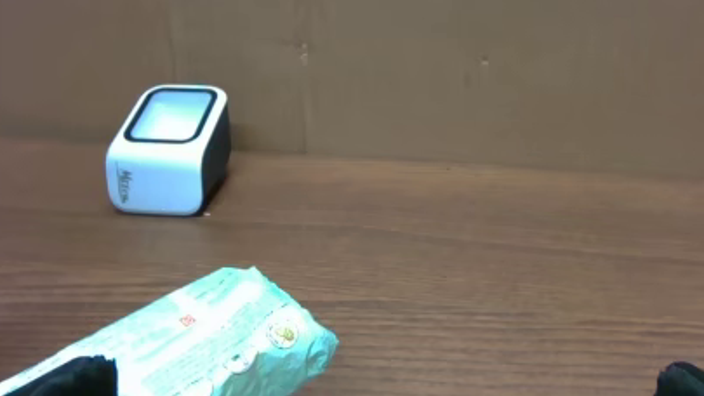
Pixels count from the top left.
How far from the camera would you say the point at <131, 141> is? Answer: 0.520 meters
How far from the camera would you say the point at <671, 268> is? Answer: 0.434 meters
How far from the camera would you say the point at <143, 277> is? Answer: 0.442 meters
